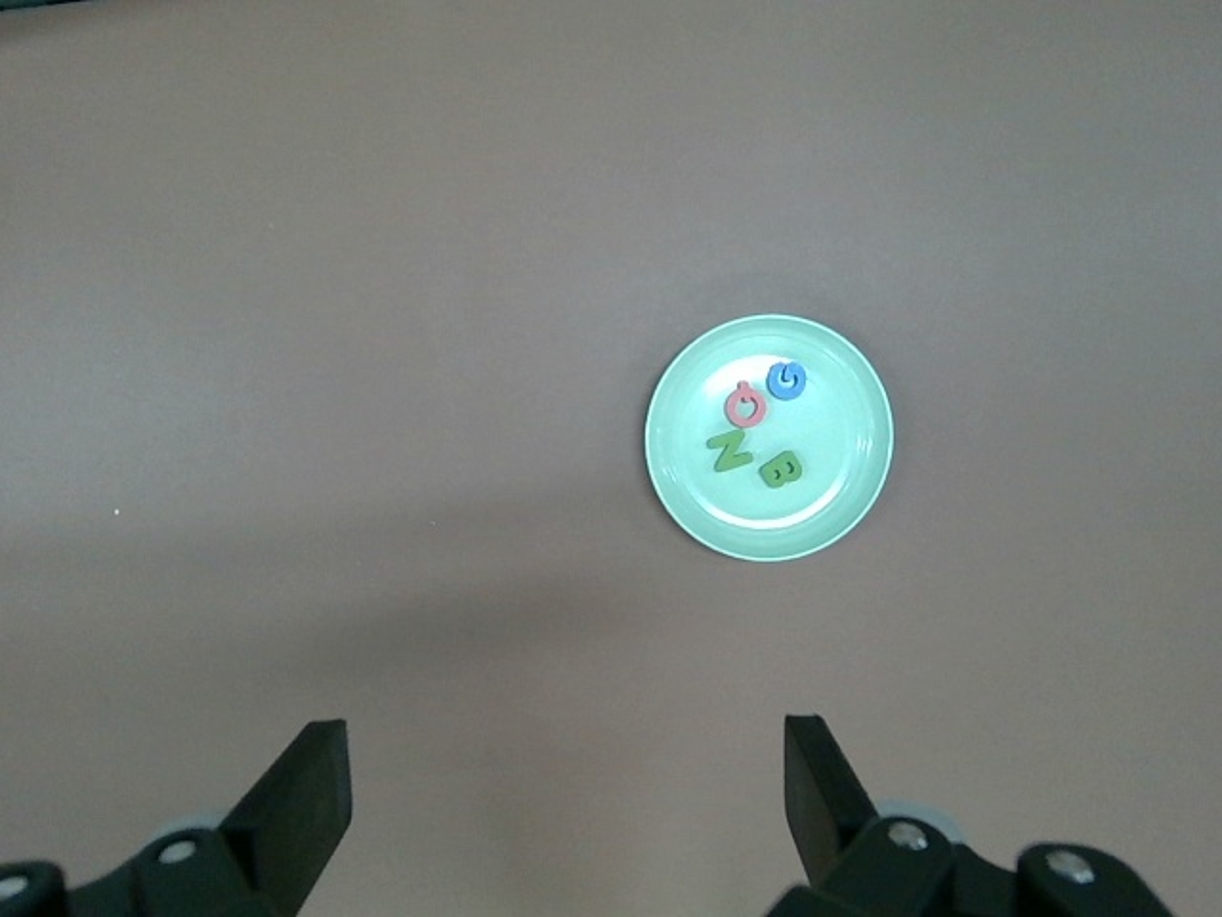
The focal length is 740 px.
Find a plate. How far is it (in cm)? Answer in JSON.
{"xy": [770, 430], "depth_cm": 60.8}
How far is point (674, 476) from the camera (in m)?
0.606
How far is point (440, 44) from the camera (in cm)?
58.7
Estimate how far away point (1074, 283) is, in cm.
59.1
